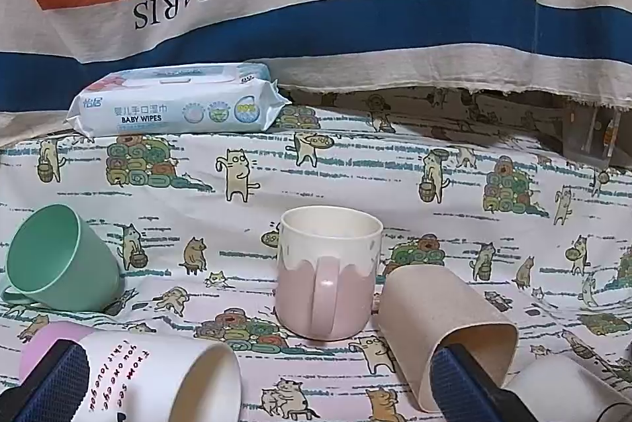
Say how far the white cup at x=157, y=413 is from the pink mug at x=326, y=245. 0.177 m
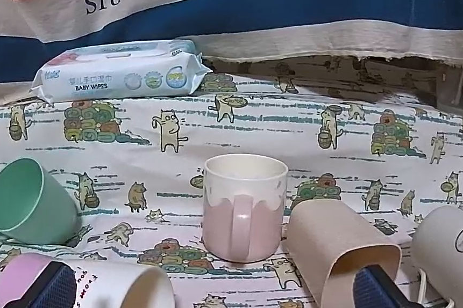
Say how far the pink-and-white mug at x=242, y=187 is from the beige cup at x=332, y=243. 0.094 m
